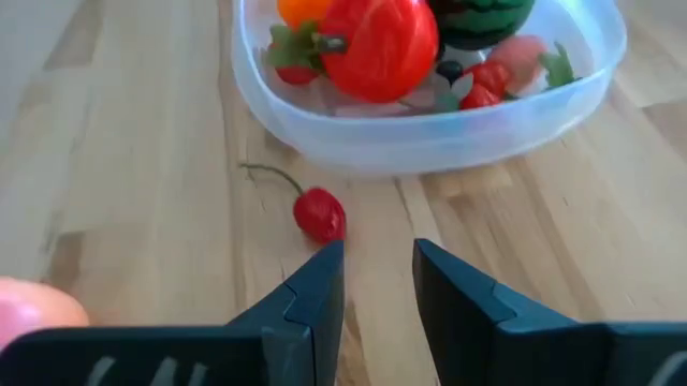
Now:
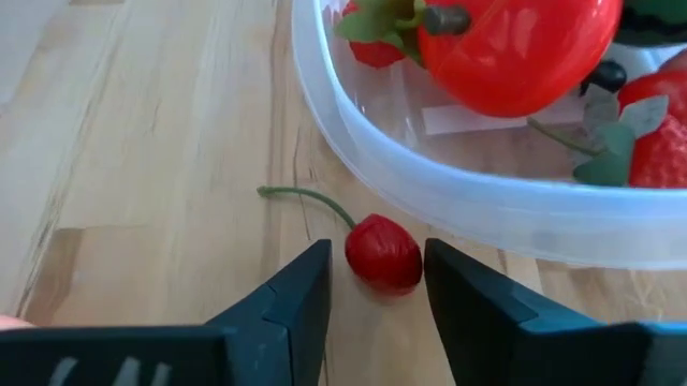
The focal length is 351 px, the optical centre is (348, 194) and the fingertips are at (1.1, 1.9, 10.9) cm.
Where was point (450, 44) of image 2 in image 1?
[341, 59]
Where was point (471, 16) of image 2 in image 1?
[348, 39]
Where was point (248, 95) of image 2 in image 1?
[205, 120]
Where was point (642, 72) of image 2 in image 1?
[471, 64]
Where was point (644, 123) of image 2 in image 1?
[463, 91]
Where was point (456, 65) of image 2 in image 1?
[348, 72]
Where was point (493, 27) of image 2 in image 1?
[363, 44]
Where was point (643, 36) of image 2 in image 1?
[471, 43]
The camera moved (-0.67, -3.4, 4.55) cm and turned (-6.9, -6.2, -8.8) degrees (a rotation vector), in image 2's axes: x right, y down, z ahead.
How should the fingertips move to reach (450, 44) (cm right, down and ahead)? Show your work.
Same point in image 1: (341, 59)
Lens distortion: small
Corrected for the turn = (341, 59) rotated by (6.9, 6.2, 8.8) degrees = (405, 10)
Shift in x = 405 - 450 = -45 px
Pixels from centre = 405 - 348 = 57 px
Depth = (focal length × move right - pixels from centre × move ahead) / shift = (351 × (-0.67) - 57 × 4.55) / (-45) = (-235.17 - 259.35) / (-45) = -494.52 / (-45) = 11.0 cm
Right of the camera = (x - centre x) × depth / focal length = (450 - 348) × 11.0 / 351 = 3.2 cm
Down from the camera = (y - centre y) × depth / focal length = (44 - 194) × 11.0 / 351 = -4.7 cm
Offset = (right, down, depth) - fingertips = (3.2, -4.7, 11.0) - (1.1, 1.9, 10.9) = (2.1, -6.6, 0.1) cm
If I closed now, would that point be between the fingertips? no
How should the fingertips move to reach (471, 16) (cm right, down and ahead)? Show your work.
Same point in image 1: (348, 39)
Lens distortion: small
Corrected for the turn = (348, 39) rotated by (6.9, 6.2, 8.8) degrees = (416, -11)
Shift in x = 416 - 471 = -55 px
Pixels from centre = 416 - 348 = 68 px
Depth = (focal length × move right - pixels from centre × move ahead) / shift = (351 × (-0.67) - 68 × 4.55) / (-55) = (-235.17 - 309.4) / (-55) = -544.57 / (-55) = 9.9 cm
Right of the camera = (x - centre x) × depth / focal length = (471 - 348) × 9.9 / 351 = 3.5 cm
Down from the camera = (y - centre y) × depth / focal length = (16 - 194) × 9.9 / 351 = -5.0 cm
Offset = (right, down, depth) - fingertips = (3.5, -5.0, 9.9) - (1.1, 1.9, 10.9) = (2.4, -6.9, -1.0) cm
If I closed now, would that point be between the fingertips? no
